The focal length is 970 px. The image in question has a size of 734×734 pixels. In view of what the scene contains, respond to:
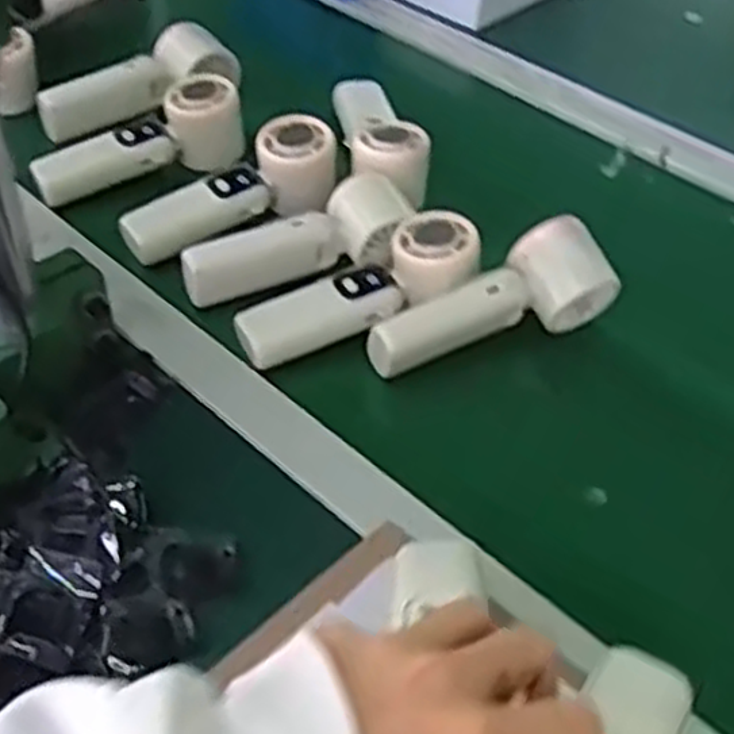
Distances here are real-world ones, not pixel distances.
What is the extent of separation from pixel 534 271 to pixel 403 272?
83mm

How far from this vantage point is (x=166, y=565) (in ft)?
1.642

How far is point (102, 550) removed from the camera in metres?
0.492

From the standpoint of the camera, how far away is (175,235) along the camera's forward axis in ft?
2.226

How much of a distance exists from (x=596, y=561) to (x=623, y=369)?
135mm

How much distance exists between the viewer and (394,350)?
1.962 feet

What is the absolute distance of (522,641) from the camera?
341 millimetres

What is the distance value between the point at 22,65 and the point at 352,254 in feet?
1.090

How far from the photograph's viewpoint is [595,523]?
68.1cm

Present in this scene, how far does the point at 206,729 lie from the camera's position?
29.0 centimetres

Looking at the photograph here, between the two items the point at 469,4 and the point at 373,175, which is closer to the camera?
the point at 373,175

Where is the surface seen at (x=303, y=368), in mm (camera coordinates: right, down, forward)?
(-41, 1, 619)

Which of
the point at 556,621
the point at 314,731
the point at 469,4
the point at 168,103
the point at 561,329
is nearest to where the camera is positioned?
the point at 314,731

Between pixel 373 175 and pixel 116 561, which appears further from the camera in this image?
pixel 373 175

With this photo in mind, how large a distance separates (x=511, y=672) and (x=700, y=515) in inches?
15.28

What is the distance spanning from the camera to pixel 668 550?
67.7cm

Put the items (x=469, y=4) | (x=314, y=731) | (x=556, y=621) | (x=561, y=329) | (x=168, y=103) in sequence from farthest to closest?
(x=469, y=4), (x=168, y=103), (x=561, y=329), (x=556, y=621), (x=314, y=731)

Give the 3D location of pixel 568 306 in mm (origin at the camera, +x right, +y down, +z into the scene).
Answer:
(128, -38, 628)

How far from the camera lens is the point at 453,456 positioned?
66.3 centimetres

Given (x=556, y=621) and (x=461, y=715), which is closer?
(x=461, y=715)

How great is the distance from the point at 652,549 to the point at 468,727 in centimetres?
41.5

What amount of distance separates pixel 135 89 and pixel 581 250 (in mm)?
398

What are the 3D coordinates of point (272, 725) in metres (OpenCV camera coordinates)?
(-0.029, 0.111, 0.296)
